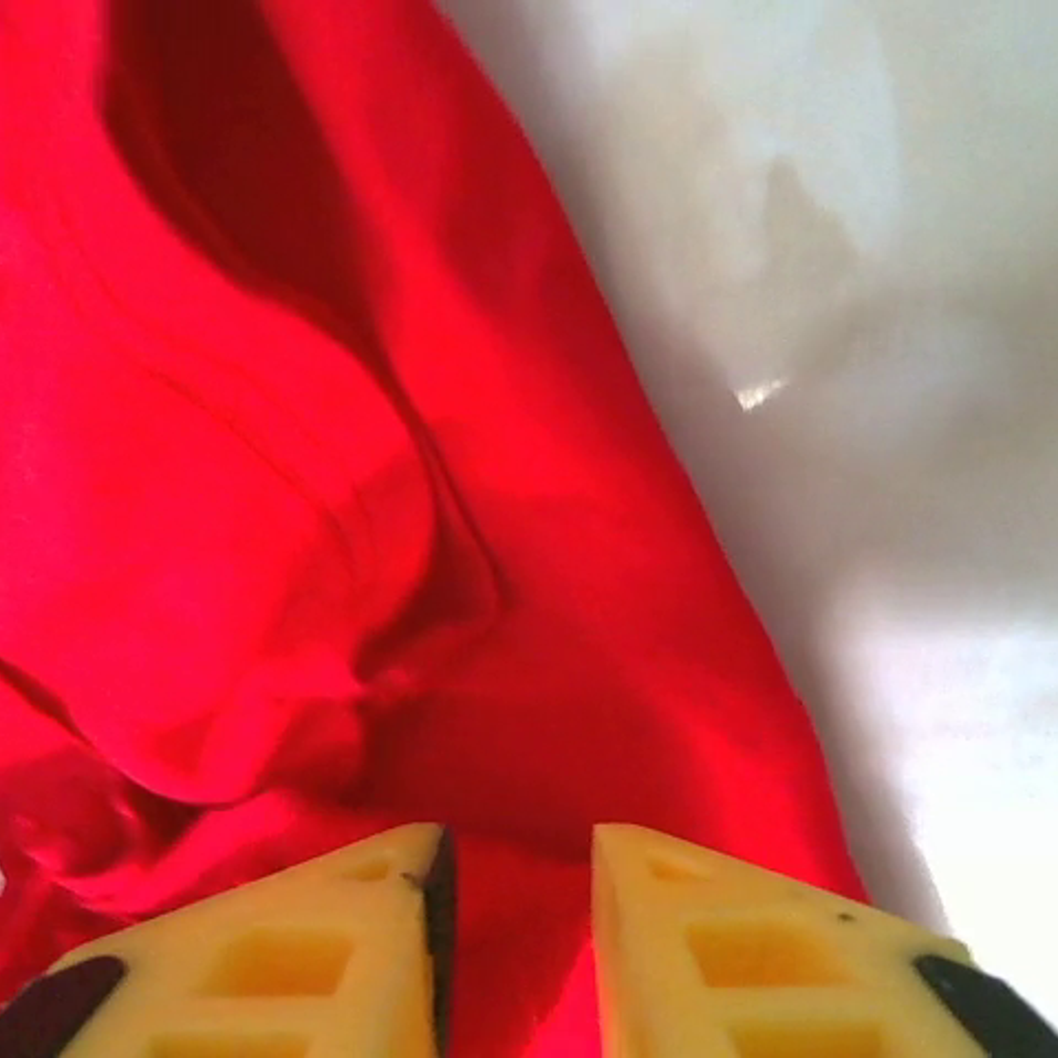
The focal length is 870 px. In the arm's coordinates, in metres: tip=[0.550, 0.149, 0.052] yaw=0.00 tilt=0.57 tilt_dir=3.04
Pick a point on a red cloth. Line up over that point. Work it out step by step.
Red cloth: pixel (254, 494)
Going straight down, the gripper lands at: (634, 734)
Gap right in the image ≈ -0.059 m
Gap up in the image ≈ 0.025 m
Image right, in the arm's axes = (cos(yaw), sin(yaw)) = (cos(0.00), sin(0.00)) = (1.000, 0.000)
Image up, in the arm's axes = (-sin(yaw), cos(yaw)) = (0.000, 1.000)
Move = gap right * image right + gap up * image up = -0.059 * (1.000, 0.000) + 0.025 * (0.000, 1.000) = (-0.059, 0.025) m
Goal = tip + move = (0.550, 0.149) + (-0.059, 0.025) = (0.491, 0.174) m
Length of the move = sqrt((-0.059)^2 + 0.025^2) = 0.064 m
Lined up to begin with (within 0.02 m)? 0.064 >= 0.02, so no
